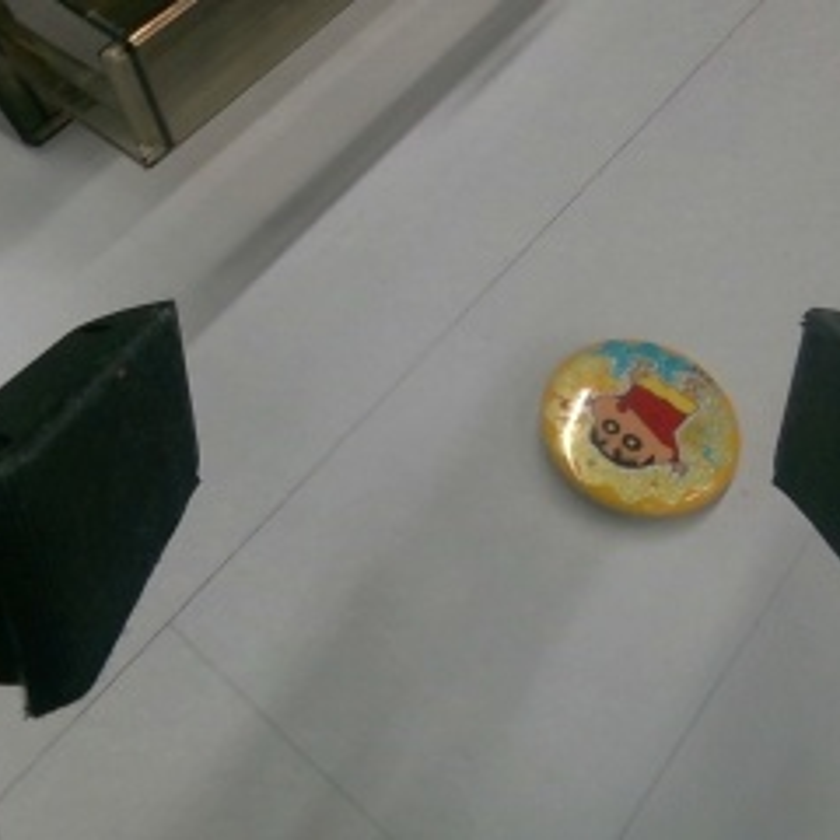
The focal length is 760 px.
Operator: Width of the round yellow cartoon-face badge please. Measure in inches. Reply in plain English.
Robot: From the image, the width of the round yellow cartoon-face badge is estimated at 1.7 inches.
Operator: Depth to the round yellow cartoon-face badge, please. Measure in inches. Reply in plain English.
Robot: In camera coordinates, the round yellow cartoon-face badge has a depth of 6.5 inches.
